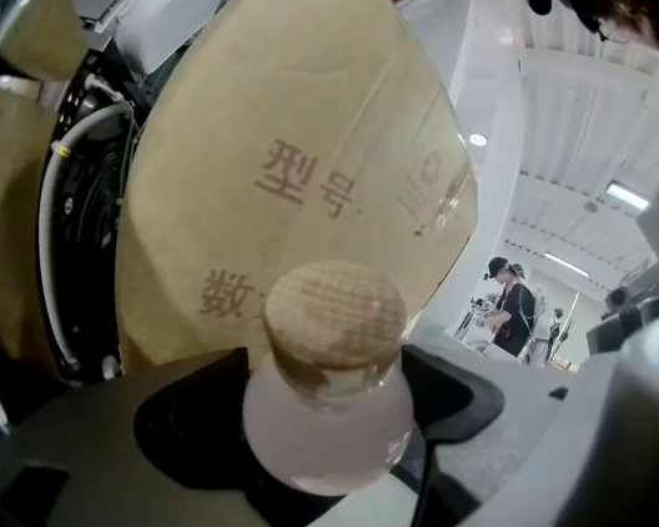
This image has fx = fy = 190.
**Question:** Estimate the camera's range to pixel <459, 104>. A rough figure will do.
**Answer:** About 1811 mm.

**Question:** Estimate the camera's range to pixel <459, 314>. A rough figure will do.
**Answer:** About 1104 mm.

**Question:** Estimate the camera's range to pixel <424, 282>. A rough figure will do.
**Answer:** About 306 mm.

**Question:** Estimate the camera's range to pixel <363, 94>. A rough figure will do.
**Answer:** About 80 mm.

